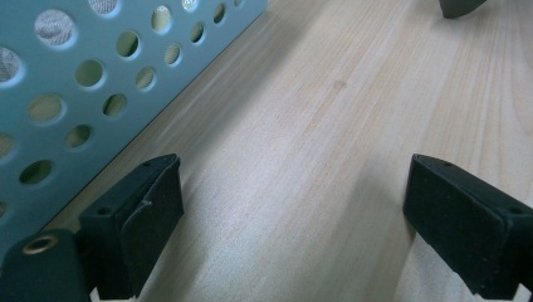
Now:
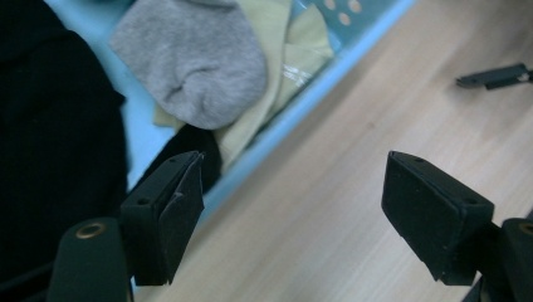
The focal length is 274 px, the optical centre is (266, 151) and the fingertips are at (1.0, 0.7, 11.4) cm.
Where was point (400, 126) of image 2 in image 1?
[388, 76]
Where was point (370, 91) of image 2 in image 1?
[321, 45]
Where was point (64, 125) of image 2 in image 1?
out of view
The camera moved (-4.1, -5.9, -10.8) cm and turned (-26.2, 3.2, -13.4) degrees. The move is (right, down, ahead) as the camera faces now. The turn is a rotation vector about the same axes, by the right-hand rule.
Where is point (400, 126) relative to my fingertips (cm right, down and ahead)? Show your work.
In image 1: (388, 76)
Lens distortion: small
With the camera's turn undone = (388, 76) rotated by (26.2, -3.2, 13.4) degrees = (431, -44)
Disparity in y = -44 − 126 = -170 px
Pixels from centre = -44 − 151 = -195 px
Depth = (focal length × move down − pixels from centre × move ahead) / disparity = (274 × (-5.9) − (-195) × (-10.8)) / (-170) = (-1616.6 − 2106) / (-170) = -3722.6 / (-170) = 21.9 cm
Right of the camera = (x − centre x) × depth / focal length = (400 − 266) × 21.9 / 274 = 10.7 cm
Down from the camera = (y − centre y) × depth / focal length = (126 − 151) × 21.9 / 274 = -2.0 cm
From the fingertips = (right, down, depth) − fingertips = (10.7, -2.0, 21.9) − (1.0, 0.7, 11.4) = (9.7, -2.7, 10.5) cm
Would closing now pinch that exact spot? no
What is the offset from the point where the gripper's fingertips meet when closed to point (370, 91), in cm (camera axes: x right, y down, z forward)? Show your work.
In image 1: (321, 45)
Lens distortion: small
With the camera's turn undone = (321, 45) rotated by (26.2, -3.2, 13.4) degrees = (370, -118)
Disparity in y = -118 − 91 = -209 px
Pixels from centre = -118 − 151 = -269 px
Depth = (focal length × move down − pixels from centre × move ahead) / disparity = (274 × (-5.9) − (-269) × (-10.8)) / (-209) = (-1616.6 − 2905.2) / (-209) = -4521.8 / (-209) = 21.6 cm
Right of the camera = (x − centre x) × depth / focal length = (370 − 266) × 21.6 / 274 = 8.2 cm
Down from the camera = (y − centre y) × depth / focal length = (91 − 151) × 21.6 / 274 = -4.7 cm
From the fingertips = (right, down, depth) − fingertips = (8.2, -4.7, 21.6) − (1.0, 0.7, 11.4) = (7.2, -5.4, 10.2) cm
Would closing now pinch that exact spot? no
